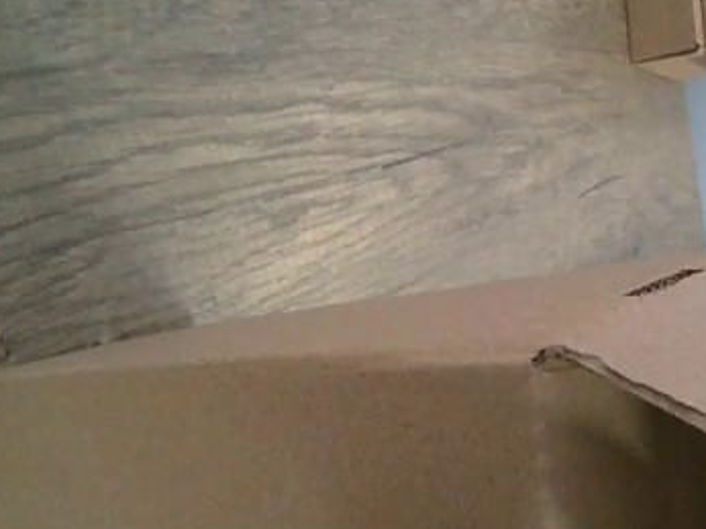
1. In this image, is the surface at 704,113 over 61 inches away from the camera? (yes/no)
no
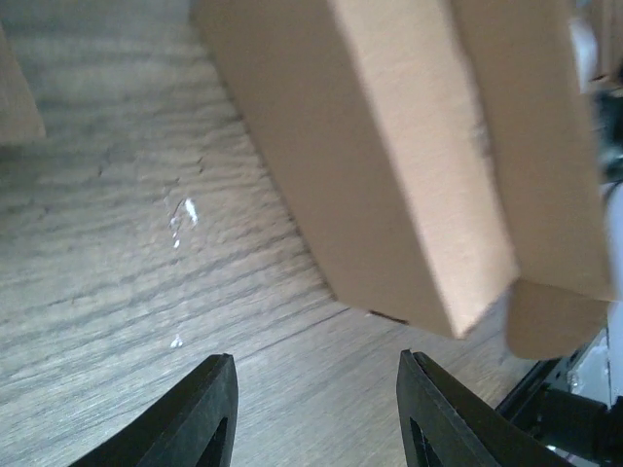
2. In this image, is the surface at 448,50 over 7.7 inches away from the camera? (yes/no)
no
